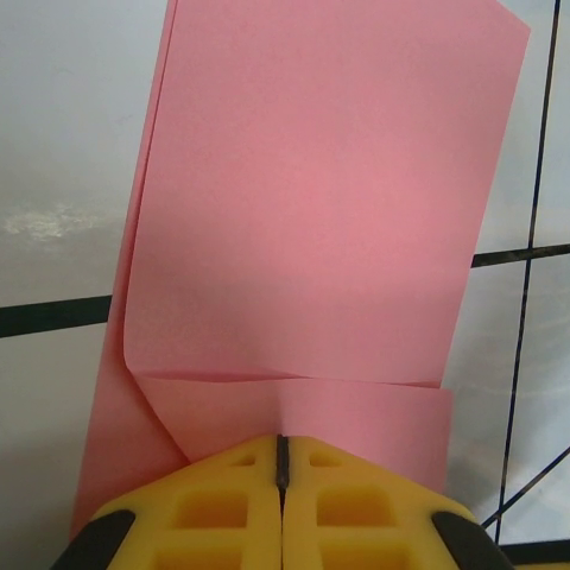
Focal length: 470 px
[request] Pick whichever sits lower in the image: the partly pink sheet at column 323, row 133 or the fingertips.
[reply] the fingertips
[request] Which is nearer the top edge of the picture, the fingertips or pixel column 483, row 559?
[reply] the fingertips
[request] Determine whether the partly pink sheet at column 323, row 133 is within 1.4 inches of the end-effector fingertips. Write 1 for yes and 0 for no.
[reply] 0
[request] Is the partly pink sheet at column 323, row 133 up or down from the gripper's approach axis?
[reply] up
